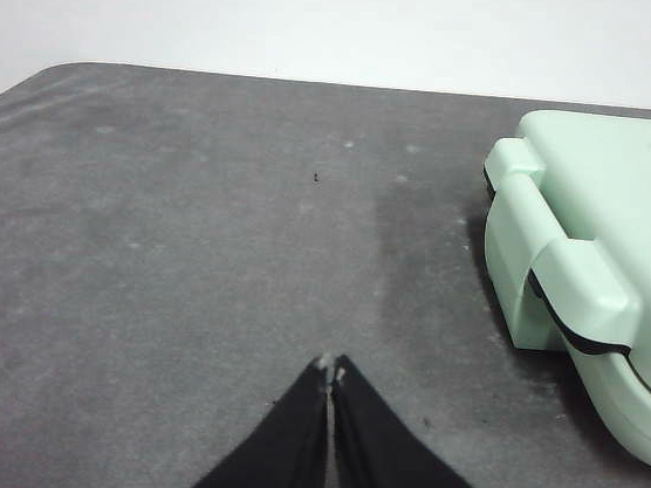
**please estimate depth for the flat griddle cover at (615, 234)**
24.1 cm.

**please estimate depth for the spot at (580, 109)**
66.6 cm.

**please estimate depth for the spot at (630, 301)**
21.0 cm.

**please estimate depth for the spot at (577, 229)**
26.4 cm.

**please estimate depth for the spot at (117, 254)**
34.4 cm.

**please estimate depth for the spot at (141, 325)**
29.2 cm.

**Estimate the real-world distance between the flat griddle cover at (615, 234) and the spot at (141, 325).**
24.3 cm.

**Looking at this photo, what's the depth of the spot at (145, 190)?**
41.8 cm.

